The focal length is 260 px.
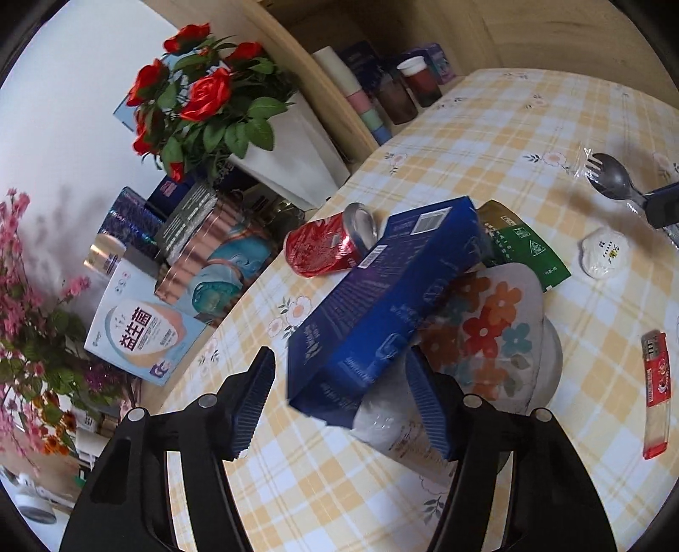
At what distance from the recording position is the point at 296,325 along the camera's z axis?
0.294 metres

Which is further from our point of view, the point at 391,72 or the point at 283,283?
the point at 391,72

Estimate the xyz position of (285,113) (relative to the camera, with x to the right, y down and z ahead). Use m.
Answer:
(-0.077, -0.251, 0.324)

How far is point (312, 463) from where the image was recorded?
0.613 feet

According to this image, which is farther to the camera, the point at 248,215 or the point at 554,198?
the point at 248,215

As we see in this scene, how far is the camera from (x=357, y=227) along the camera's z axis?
10.04 inches

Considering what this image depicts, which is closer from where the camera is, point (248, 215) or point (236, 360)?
point (236, 360)

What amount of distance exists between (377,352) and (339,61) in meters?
0.475

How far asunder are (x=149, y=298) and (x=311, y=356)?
45.1 centimetres

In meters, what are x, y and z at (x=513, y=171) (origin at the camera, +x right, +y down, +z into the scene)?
(0.193, -0.122, 0.220)

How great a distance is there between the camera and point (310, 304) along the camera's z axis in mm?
300

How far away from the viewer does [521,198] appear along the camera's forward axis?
20.0 centimetres

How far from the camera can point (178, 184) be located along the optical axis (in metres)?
0.500

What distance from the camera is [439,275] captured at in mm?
124

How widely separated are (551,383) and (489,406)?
59mm

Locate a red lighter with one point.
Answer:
[656,404]

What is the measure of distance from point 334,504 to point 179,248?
1.678ft

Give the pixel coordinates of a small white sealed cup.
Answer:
[603,255]

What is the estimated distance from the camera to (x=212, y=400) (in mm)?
71

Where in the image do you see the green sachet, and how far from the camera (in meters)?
[526,251], 0.162 meters

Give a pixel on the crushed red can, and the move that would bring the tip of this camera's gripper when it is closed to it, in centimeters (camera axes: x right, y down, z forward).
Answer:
(327, 246), offset (-1.1, -7.1, 14.0)

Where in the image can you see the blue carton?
[382,306]
